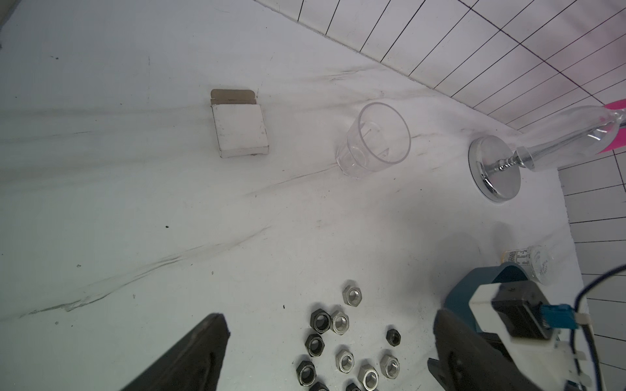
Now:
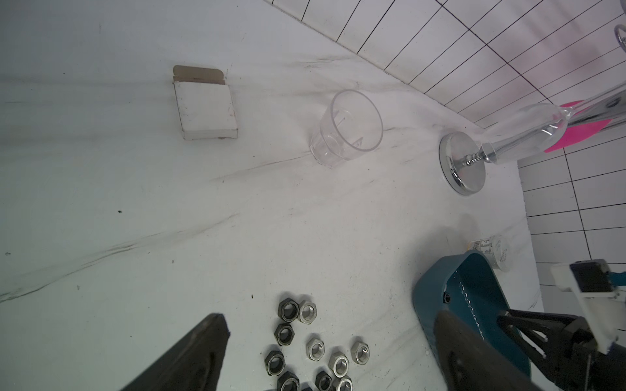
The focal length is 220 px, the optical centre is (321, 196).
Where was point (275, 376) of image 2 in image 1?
[306, 386]
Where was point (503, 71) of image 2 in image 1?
[539, 70]
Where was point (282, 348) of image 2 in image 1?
[312, 359]
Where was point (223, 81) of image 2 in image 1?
[254, 100]
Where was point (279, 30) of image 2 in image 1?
[304, 46]
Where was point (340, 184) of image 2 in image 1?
[367, 195]
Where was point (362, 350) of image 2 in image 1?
[391, 364]
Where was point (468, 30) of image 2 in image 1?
[499, 31]
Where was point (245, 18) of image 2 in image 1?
[273, 37]
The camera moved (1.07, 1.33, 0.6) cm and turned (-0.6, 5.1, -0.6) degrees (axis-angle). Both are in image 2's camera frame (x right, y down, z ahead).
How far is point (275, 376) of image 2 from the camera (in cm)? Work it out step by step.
Match in image 1: (306, 386)
Lens distortion: small, but non-square pixels can throw off triangulation
Depth: about 26.0 cm
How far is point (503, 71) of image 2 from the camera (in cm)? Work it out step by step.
Match in image 1: (539, 70)
Lens distortion: small, but non-square pixels can throw off triangulation
Depth: about 48.1 cm
